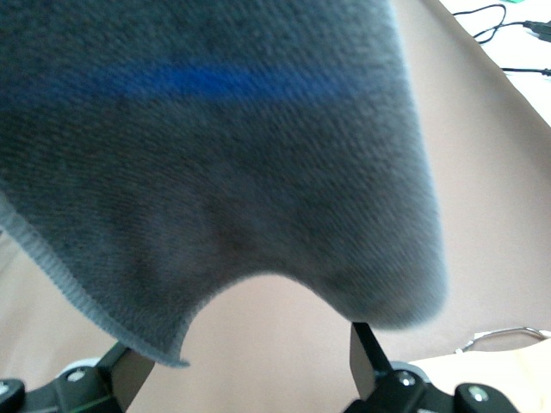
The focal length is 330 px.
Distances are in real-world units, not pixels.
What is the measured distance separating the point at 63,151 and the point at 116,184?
2.0 centimetres

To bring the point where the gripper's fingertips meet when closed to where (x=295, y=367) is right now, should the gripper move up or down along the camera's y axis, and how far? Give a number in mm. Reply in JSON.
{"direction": "down", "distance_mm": 144}

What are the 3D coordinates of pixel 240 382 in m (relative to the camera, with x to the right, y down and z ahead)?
(-0.048, 0.226, 0.428)

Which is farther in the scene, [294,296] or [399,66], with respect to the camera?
[294,296]

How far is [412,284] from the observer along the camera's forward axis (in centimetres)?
13.4

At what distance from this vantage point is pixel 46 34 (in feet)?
0.31

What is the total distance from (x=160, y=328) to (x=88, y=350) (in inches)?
18.32

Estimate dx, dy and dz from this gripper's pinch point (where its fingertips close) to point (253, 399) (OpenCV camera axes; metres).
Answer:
(-0.019, 0.179, 0.248)

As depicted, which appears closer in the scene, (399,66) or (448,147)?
(399,66)

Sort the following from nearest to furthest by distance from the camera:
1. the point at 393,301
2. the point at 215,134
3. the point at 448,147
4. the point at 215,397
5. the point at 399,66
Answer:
1. the point at 399,66
2. the point at 215,134
3. the point at 393,301
4. the point at 215,397
5. the point at 448,147

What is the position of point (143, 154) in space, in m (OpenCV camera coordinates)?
(-0.049, -0.020, 0.121)

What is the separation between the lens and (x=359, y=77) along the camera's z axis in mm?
96

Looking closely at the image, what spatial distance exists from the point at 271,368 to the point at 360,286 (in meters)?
0.34

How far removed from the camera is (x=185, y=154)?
123mm

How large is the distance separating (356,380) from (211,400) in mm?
354

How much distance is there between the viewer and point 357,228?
12.5cm

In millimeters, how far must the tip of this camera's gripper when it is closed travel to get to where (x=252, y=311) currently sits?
329

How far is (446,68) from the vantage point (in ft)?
2.25

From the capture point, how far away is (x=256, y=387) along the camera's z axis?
0.42 m

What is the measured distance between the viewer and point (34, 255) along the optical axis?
0.11 meters

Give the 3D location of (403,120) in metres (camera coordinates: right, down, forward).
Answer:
(0.039, -0.027, 0.102)

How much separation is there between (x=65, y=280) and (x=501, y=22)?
0.94m

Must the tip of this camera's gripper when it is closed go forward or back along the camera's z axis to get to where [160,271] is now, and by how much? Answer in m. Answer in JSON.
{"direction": "back", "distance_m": 0.018}

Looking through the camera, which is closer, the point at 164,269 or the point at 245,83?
the point at 245,83

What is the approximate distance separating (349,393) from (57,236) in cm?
38.1

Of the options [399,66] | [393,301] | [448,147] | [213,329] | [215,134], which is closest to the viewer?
[399,66]

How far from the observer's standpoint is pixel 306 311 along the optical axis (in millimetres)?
461
